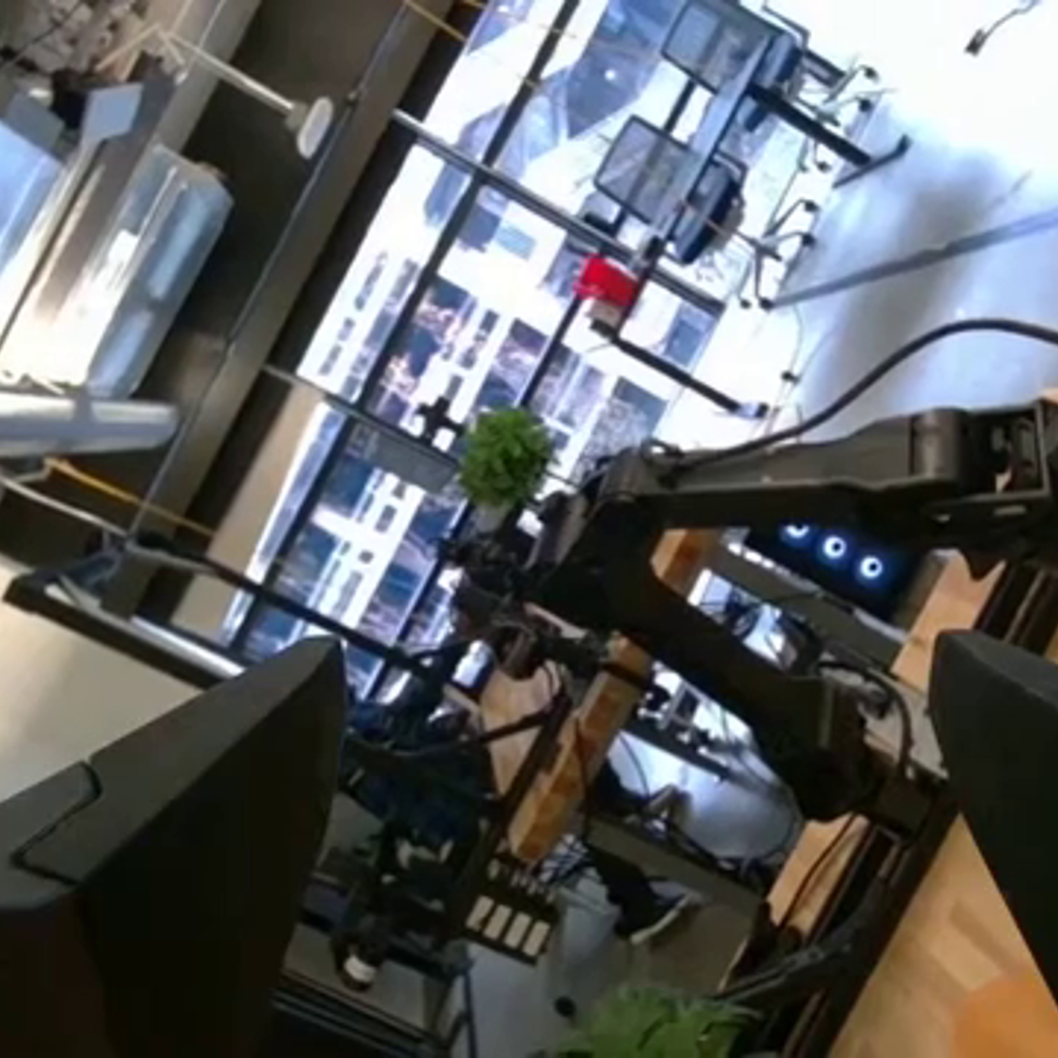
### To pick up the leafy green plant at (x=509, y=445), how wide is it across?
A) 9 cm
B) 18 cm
B

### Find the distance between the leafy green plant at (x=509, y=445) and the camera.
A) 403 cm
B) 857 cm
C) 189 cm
C

